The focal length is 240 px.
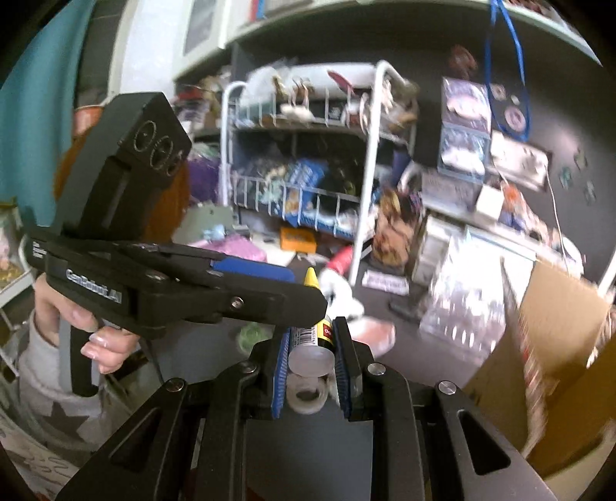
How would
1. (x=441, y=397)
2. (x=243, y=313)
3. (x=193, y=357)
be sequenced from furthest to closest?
(x=193, y=357)
(x=243, y=313)
(x=441, y=397)

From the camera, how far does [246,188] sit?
0.51 m

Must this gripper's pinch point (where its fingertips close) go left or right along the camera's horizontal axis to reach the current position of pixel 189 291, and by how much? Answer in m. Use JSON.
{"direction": "left", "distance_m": 0.038}

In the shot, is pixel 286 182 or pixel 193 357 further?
pixel 286 182

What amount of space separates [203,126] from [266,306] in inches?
28.96

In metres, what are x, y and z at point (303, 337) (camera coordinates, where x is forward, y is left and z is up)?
(0.104, 0.001, -0.034)

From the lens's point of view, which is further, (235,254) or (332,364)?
(235,254)

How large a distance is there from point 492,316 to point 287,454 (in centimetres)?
31.0

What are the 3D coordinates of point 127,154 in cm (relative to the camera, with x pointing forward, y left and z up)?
(8.1, 8.6, 5.2)

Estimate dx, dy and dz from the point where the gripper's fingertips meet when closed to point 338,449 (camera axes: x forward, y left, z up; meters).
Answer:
(0.036, -0.028, -0.133)

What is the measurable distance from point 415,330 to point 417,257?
0.489 ft

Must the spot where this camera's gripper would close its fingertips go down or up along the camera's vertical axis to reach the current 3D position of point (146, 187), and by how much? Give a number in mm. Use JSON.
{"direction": "up", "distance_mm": 80}

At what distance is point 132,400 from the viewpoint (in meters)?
0.74

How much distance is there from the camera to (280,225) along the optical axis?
21.09 inches

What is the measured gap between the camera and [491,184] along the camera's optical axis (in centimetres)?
30.3

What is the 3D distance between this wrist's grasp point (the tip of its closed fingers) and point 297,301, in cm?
3.7

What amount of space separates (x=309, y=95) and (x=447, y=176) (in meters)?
0.26

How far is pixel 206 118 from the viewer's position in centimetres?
58.5

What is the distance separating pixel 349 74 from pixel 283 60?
19.6 cm

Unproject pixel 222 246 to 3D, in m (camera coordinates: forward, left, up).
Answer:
(0.406, 0.151, 0.030)

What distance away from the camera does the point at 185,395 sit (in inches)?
2.42

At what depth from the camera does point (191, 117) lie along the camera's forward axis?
0.65 metres

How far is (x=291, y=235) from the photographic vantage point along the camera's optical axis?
49.0 cm

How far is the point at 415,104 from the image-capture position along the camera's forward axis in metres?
0.40

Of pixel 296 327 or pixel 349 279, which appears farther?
pixel 349 279

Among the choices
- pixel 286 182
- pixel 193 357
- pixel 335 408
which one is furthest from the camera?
pixel 286 182

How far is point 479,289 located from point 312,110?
0.38m
